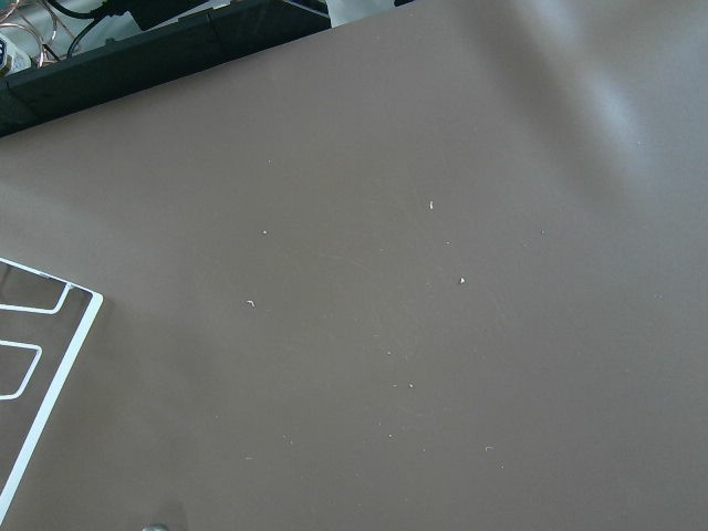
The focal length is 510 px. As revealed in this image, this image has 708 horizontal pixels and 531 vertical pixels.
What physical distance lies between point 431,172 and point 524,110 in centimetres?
10.4

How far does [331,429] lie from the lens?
1.324 ft

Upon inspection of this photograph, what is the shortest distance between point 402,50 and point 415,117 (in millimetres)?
72

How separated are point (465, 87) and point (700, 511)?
39.0cm

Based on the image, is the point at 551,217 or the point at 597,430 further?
the point at 551,217

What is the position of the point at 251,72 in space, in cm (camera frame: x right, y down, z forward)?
(-9.7, -18.5, 48.6)

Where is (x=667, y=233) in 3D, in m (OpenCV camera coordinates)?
(0.262, -0.029, 0.430)

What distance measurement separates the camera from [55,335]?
1.413 ft

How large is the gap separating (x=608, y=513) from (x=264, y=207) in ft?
1.193

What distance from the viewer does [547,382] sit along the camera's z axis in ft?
1.330

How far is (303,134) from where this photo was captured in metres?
0.467

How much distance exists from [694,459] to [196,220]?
442 mm

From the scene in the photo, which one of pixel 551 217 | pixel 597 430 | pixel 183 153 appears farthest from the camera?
pixel 183 153

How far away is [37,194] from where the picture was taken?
1.522 feet

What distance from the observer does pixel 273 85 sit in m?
0.481

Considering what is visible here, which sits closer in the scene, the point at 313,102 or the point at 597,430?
the point at 597,430

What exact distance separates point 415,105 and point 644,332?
273 mm

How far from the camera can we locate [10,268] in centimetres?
44.7

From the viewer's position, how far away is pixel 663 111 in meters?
0.458

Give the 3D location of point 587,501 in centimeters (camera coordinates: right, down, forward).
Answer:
(17.4, 17.4, 38.3)

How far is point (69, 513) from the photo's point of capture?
0.396 meters

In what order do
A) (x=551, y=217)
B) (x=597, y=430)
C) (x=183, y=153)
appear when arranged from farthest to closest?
(x=183, y=153) → (x=551, y=217) → (x=597, y=430)

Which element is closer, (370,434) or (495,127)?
(370,434)
